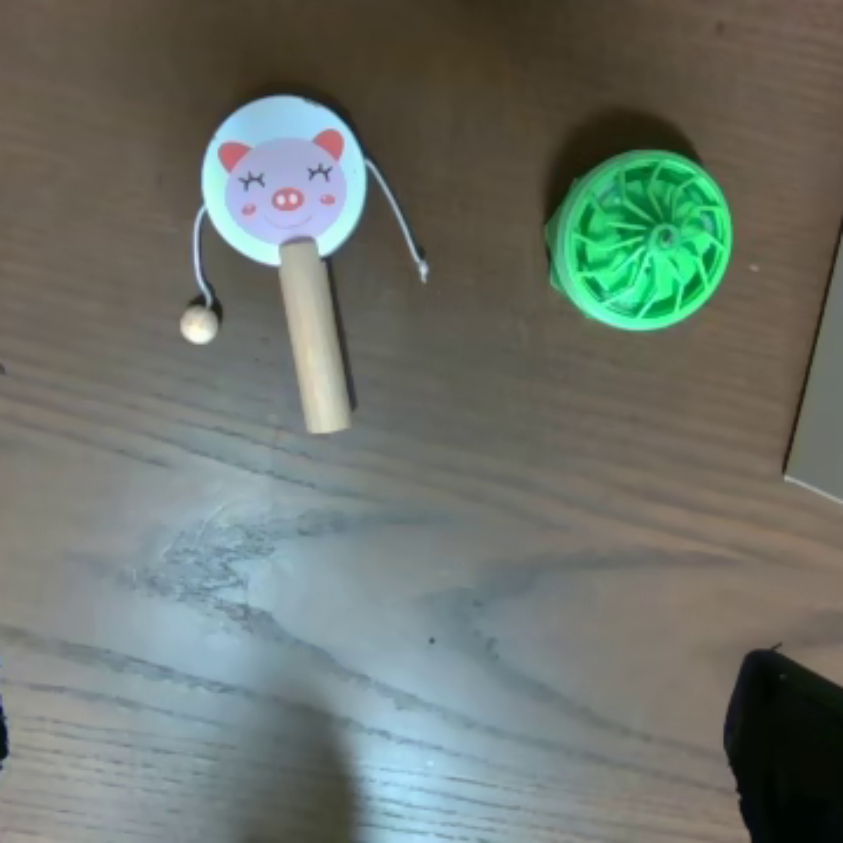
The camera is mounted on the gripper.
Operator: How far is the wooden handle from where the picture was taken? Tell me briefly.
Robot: The depth of the wooden handle is 23.4 cm.
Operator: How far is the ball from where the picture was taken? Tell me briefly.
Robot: The depth of the ball is 21.6 cm.
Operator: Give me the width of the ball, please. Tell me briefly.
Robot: The width across the ball works out to 5.3 cm.
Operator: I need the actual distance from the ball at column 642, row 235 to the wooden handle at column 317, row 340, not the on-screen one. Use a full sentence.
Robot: The distance of the ball from the wooden handle is about 9.9 cm.
